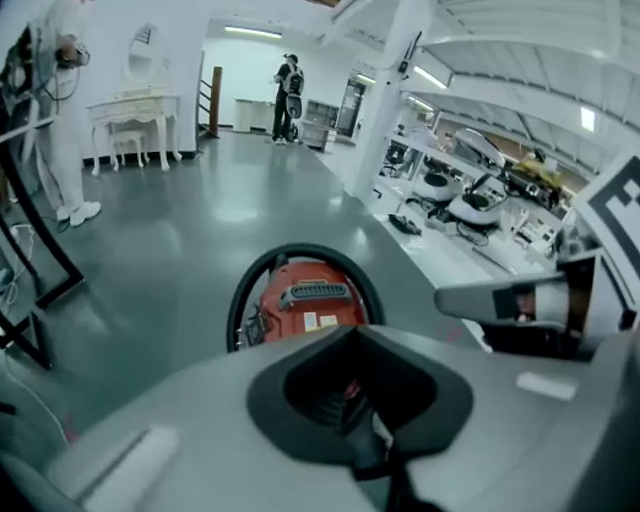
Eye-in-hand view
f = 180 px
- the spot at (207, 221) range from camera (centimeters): 117
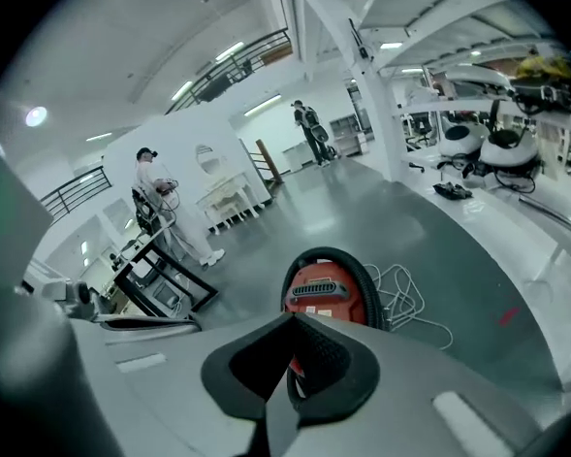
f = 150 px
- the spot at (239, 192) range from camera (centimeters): 227
